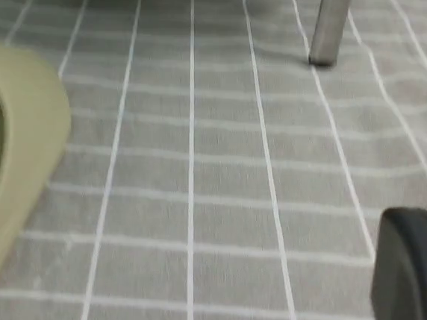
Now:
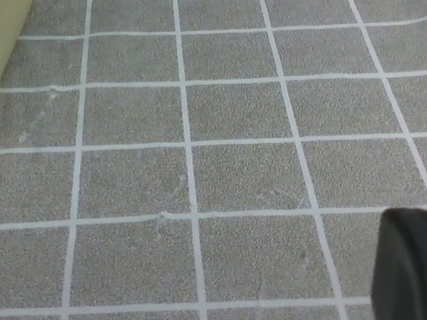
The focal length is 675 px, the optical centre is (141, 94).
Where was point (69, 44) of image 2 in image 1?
[90, 197]
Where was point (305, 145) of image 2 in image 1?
out of view
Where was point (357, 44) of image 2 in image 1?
[354, 229]
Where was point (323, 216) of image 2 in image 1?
out of view
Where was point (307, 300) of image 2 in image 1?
out of view
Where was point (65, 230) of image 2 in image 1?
out of view
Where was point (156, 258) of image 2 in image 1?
out of view
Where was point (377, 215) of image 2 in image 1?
out of view
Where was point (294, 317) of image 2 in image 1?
out of view
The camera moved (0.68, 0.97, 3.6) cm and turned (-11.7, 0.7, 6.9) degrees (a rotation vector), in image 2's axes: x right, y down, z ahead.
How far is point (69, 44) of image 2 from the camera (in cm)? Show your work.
Same point in image 1: (90, 197)
Lens distortion: small
With the camera's turn undone = (90, 197) rotated by (11.7, -0.7, -6.9) degrees = (87, 65)
Shift in y = 65 - 44 = 21 px
Pixels from centre = 65 - 94 = -29 px
Depth = (focal length * move down - pixels from centre * move ahead) / shift = (675 * 0.97 - (-29) * 3.6) / 21 = (654.75 - (-104.4)) / 21 = 759.15 / 21 = 36.1 cm
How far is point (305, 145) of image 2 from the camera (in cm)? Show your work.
Same point in image 1: out of view, so can't triangulate
Estimated depth ~ 29.8 cm
